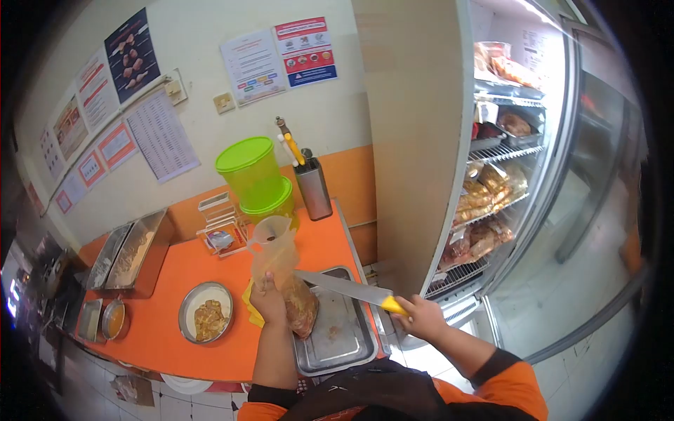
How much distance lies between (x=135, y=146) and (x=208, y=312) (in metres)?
0.860

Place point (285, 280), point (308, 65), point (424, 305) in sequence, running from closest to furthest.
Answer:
point (424, 305), point (285, 280), point (308, 65)

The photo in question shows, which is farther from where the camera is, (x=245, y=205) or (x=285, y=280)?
(x=245, y=205)

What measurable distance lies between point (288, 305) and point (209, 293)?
34.3cm

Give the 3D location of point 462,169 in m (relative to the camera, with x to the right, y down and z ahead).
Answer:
(0.264, -0.077, 0.343)

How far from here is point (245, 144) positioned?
0.668m

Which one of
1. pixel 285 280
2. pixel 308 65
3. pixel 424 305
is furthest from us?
pixel 308 65

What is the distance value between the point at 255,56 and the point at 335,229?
2.537 feet

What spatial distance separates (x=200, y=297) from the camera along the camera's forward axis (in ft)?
2.005

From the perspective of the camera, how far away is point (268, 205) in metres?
0.753

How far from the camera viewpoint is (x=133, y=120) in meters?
0.666

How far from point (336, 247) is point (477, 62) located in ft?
2.460

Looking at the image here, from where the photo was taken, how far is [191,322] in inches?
21.46

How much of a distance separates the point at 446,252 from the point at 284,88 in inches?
34.80

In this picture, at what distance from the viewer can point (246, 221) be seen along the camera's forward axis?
0.879 metres

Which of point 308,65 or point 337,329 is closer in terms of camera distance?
point 337,329

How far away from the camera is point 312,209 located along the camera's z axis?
873 millimetres

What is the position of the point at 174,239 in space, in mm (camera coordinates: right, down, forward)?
(-872, 174, 1043)

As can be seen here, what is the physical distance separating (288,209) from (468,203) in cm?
59.4

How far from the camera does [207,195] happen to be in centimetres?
102.0

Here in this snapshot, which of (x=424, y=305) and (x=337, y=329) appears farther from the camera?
(x=337, y=329)

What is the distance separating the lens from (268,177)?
70.9cm

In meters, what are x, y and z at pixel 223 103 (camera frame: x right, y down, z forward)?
(-0.410, -0.436, 0.744)
